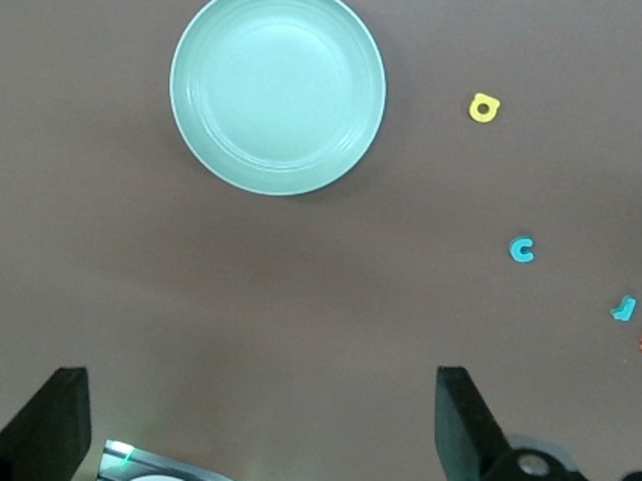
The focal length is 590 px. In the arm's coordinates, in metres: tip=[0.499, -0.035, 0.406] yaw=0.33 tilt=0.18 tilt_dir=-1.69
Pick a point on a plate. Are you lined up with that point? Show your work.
Plate: pixel (277, 71)
Where the gripper would land: (324, 115)
Offset right in the image: about -0.044 m
Offset up in the image: about 0.041 m
Image right, in the arm's axes = (cos(yaw), sin(yaw)) = (cos(0.33), sin(0.33)) = (0.946, 0.324)
Image up, in the arm's axes = (-sin(yaw), cos(yaw)) = (-0.324, 0.946)
Move = offset right * image right + offset up * image up = -0.044 * (0.946, 0.324) + 0.041 * (-0.324, 0.946) = (-0.055, 0.025) m
New position = tip + move = (0.499, -0.035) + (-0.055, 0.025) = (0.444, -0.010) m
Length of the move = sqrt((-0.055)^2 + 0.025^2) = 0.060 m
Lined up (within 0.02 m)? 0.060 >= 0.02, so no
